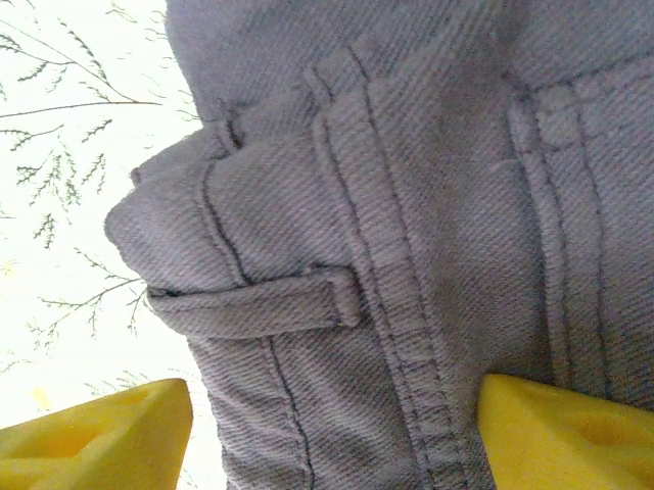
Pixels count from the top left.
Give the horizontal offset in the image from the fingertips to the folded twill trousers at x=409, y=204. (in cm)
right: 1.3
